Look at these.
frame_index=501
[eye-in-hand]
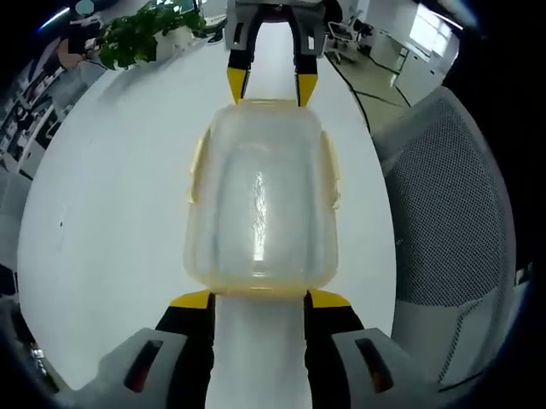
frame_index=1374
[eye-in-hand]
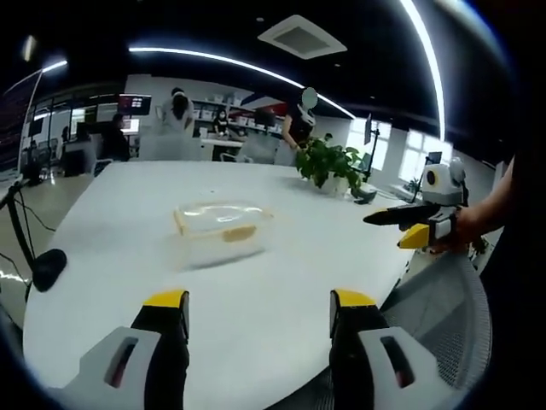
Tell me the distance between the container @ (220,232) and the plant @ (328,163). 27.7 inches or so.
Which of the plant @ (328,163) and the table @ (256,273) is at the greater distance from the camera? It would be the plant.
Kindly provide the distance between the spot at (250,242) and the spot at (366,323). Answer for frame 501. About 6.7 inches, straight-line.
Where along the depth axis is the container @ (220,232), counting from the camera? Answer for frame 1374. Looks like 10.7 inches.
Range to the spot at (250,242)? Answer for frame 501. The spot at (250,242) sits about 7.0 inches away.
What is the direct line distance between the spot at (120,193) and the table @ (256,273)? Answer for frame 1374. It comes to 21.0 inches.
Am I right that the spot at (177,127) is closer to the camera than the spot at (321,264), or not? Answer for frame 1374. No.
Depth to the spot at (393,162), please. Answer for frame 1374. Roughly 187.9 inches.
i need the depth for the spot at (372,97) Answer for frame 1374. It's about 141.1 inches away.
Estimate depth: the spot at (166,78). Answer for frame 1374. I'd estimate 142.1 inches.
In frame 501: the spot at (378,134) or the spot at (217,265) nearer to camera The spot at (217,265) is nearer.
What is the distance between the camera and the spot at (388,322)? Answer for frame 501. It's 6.1 inches away.
